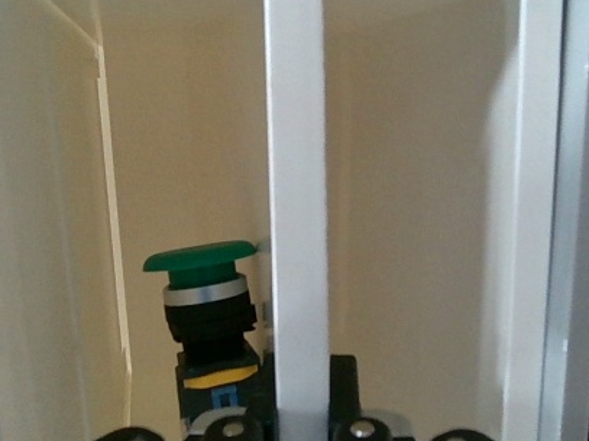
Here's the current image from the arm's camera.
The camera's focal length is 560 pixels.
what is distance of the spot at (62, 367) to the camera
(in centimeters) Round it. Just the number.
17
Give the depth of the spot at (206, 35) relative to the camera. (in centimeters) Round it. Just the number.
28
How far does the camera sit from the spot at (481, 347) (centimeters)? Round it. Just the number.
18
What's the depth of the spot at (61, 184) in this frame (centimeters)? Round it. Just the number.
20
